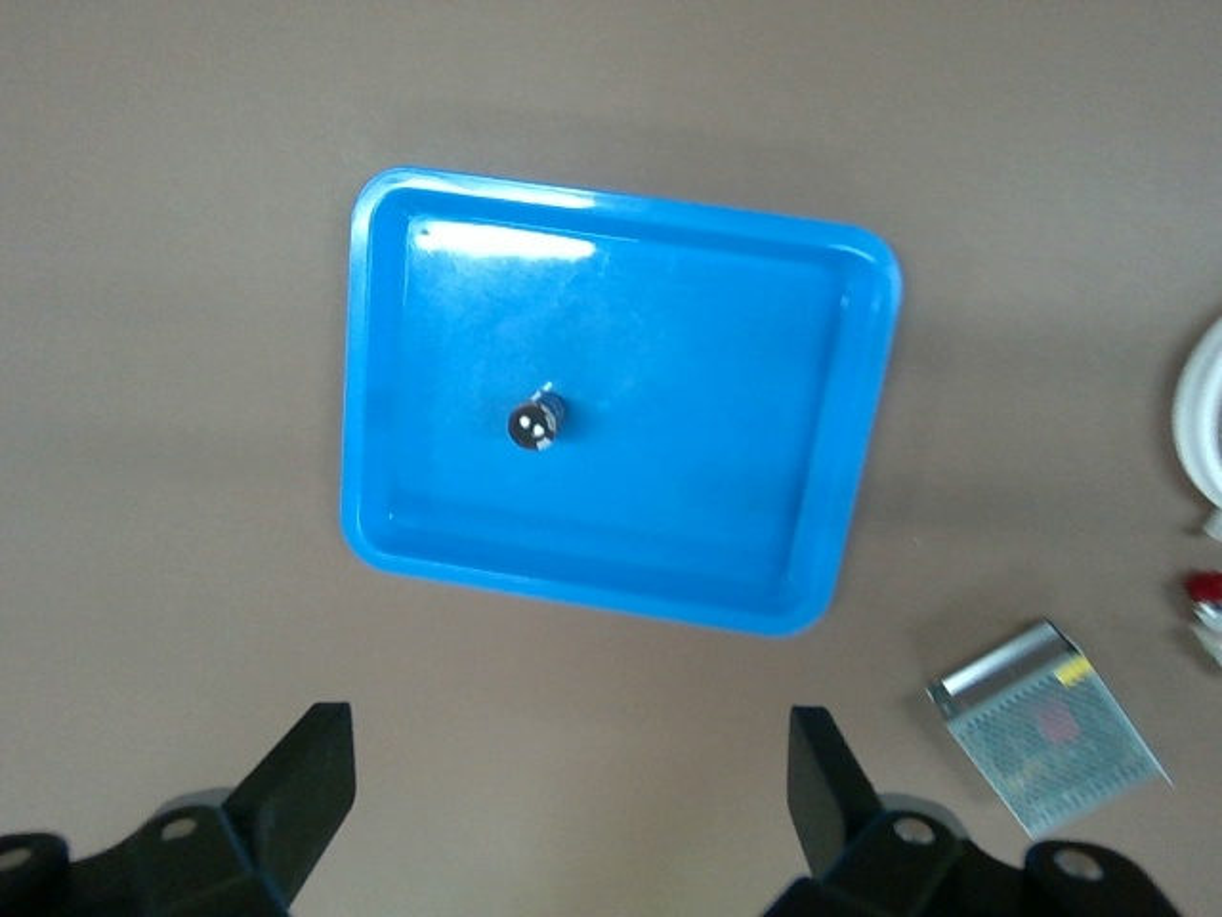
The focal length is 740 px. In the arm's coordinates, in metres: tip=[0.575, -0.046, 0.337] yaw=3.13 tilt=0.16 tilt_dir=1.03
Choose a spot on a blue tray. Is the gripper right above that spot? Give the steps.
Blue tray: at (594, 595)
Going straight down, the gripper lands at: (642, 444)
Gap right in the image ≈ -0.033 m
Gap up in the image ≈ -0.100 m
Image right, in the arm's axes = (cos(yaw), sin(yaw)) = (cos(3.13), sin(3.13)) = (-1.000, 0.012)
Image up, in the arm's axes = (-sin(yaw), cos(yaw)) = (-0.012, -1.000)
Move = gap right × image right + gap up × image up = -0.033 × (-1.000, 0.012) + (-0.100) × (-0.012, -1.000) = (0.034, 0.100) m
Target = tip + move = (0.575, -0.046) + (0.034, 0.100) = (0.609, 0.054) m
Length of the move = √(0.034² + 0.100²) = 0.106 m
Lined up (within 0.02 m)? 0.106 ≥ 0.02, so no
